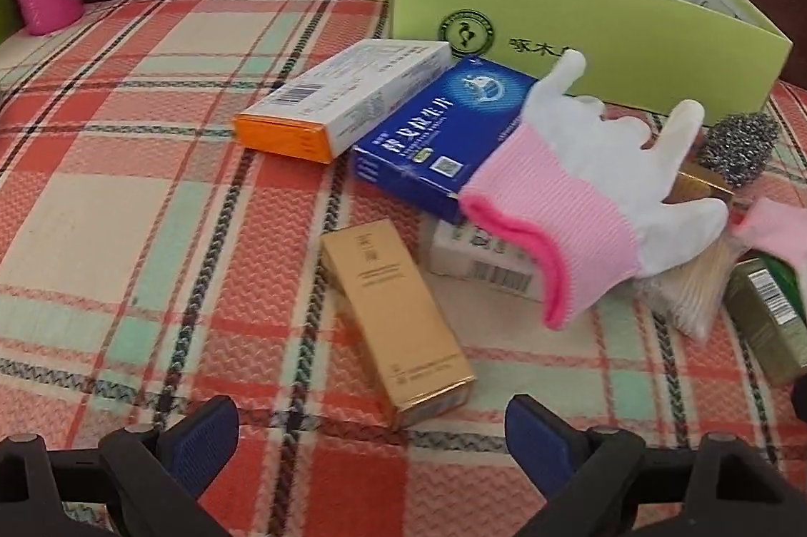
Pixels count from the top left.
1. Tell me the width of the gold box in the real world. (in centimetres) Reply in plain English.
Around 3.1 centimetres across.
